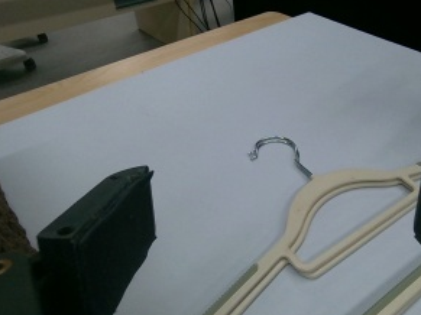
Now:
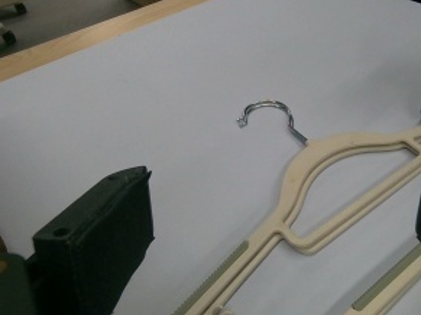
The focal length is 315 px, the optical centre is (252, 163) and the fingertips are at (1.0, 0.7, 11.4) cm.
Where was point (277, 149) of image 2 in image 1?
[284, 182]
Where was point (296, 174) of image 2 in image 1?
[301, 204]
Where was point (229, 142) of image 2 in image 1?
[239, 174]
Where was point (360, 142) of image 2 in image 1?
[361, 177]
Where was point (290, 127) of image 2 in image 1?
[296, 162]
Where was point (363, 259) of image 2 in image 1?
[362, 284]
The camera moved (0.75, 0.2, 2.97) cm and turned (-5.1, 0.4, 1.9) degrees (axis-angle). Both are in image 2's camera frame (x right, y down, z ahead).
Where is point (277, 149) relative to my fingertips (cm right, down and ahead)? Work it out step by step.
Match in image 1: (284, 182)
Lens distortion: small
Corrected for the turn = (284, 182) rotated by (5.1, -0.4, -1.9) degrees = (282, 153)
Parallax in x = 282 − 277 = 5 px, too small to triangulate
Estimated depth ≈ 28.5 cm
Right of the camera = (x − centre x) × depth / focal length = (277 − 252) × 28.5 / 315 = 2.3 cm
Down from the camera = (y − centre y) × depth / focal length = (149 − 163) × 28.5 / 315 = -1.3 cm
From the fingertips = (right, down, depth) − fingertips = (2.3, -1.3, 28.5) − (1.0, 0.7, 11.4) = (1.3, -2.0, 17.1) cm
Would closing now pinch that exact spot? no
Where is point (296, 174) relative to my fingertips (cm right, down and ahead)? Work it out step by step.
Match in image 1: (301, 204)
Lens distortion: small
Corrected for the turn = (301, 204) rotated by (5.1, -0.4, -1.9) degrees = (299, 174)
Parallax in x = 299 − 296 = 3 px, too small to triangulate
Estimated depth ≈ 26.0 cm
Right of the camera = (x − centre x) × depth / focal length = (296 − 252) × 26.0 / 315 = 3.6 cm
Down from the camera = (y − centre y) × depth / focal length = (174 − 163) × 26.0 / 315 = 0.9 cm
From the fingertips = (right, down, depth) − fingertips = (3.6, 0.9, 26.0) − (1.0, 0.7, 11.4) = (2.6, 0.2, 14.6) cm
Would closing now pinch that exact spot? no
